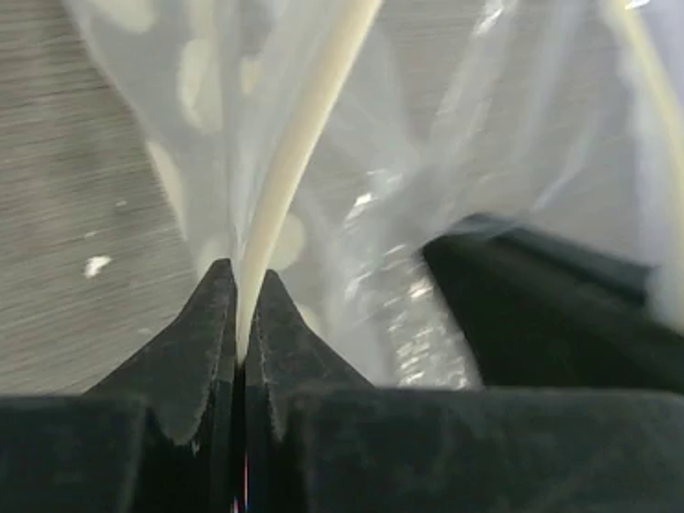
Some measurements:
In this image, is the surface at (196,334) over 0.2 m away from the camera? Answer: nope
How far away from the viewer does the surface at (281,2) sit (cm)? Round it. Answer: 34 cm
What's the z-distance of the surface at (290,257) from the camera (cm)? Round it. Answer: 36 cm
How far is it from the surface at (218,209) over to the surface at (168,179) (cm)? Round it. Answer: 3 cm
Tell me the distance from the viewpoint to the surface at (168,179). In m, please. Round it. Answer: 0.30 m
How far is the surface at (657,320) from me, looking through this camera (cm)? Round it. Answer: 16 cm
